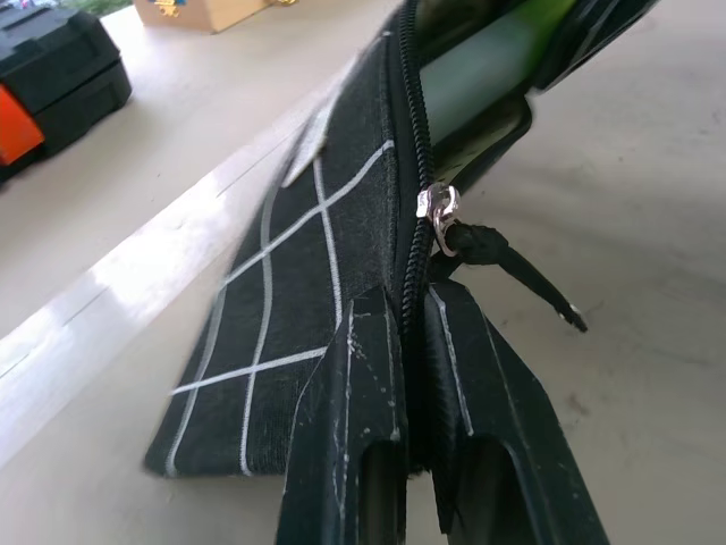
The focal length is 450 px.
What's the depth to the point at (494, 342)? 6.9 cm.
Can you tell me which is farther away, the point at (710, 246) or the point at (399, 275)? Probably the point at (710, 246).
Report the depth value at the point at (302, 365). I'd say 12.0 cm.
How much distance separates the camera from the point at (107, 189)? Looks like 26.5 cm.
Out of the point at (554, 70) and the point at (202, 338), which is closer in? The point at (554, 70) is the nearer one.
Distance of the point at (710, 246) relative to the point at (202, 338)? It comes to 20.9 cm.
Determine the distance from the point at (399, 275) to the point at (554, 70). 10.7 cm
